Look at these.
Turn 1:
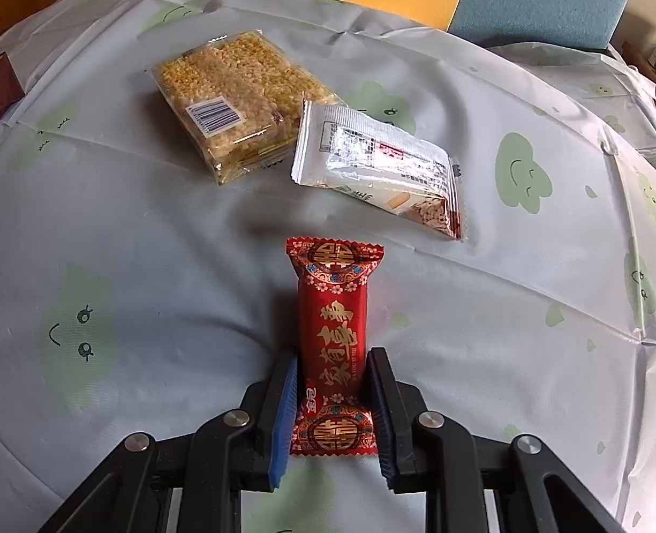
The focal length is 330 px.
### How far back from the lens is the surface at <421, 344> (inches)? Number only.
5.1

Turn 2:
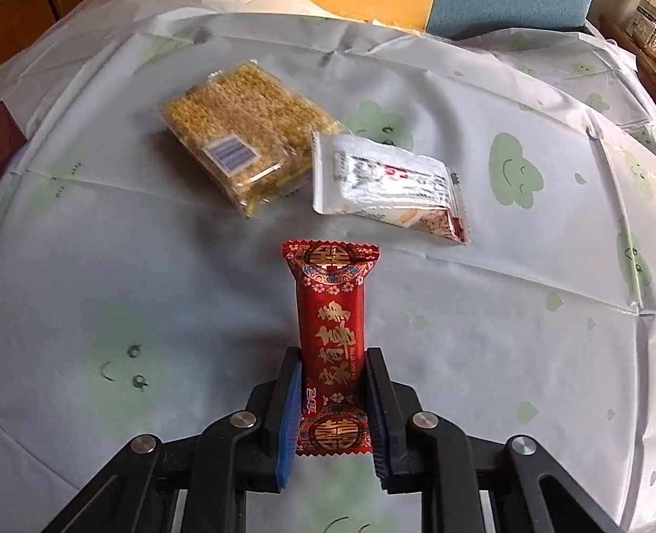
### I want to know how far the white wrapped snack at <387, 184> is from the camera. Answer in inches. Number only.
6.2

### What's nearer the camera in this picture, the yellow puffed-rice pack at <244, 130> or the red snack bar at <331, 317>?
red snack bar

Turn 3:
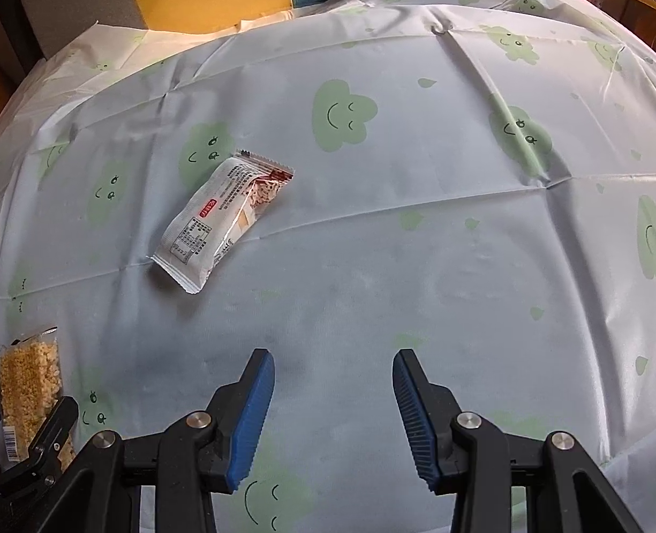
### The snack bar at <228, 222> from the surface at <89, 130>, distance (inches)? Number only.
9.0

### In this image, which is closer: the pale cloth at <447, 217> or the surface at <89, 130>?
pale cloth at <447, 217>

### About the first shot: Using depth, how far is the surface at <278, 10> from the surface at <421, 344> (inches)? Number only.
11.0

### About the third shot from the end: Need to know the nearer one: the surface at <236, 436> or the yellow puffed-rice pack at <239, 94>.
surface at <236, 436>

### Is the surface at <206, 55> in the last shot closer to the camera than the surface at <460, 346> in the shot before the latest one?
Nope

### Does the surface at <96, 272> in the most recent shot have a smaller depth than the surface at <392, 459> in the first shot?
Nope

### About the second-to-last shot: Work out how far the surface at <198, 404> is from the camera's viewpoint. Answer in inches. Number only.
5.0

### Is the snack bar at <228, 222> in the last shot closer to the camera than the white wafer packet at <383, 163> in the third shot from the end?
Nope

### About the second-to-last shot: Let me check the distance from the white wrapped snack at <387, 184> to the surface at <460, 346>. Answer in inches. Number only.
3.4

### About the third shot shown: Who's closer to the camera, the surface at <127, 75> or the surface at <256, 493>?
surface at <256, 493>

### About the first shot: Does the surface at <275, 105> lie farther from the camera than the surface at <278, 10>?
Nope

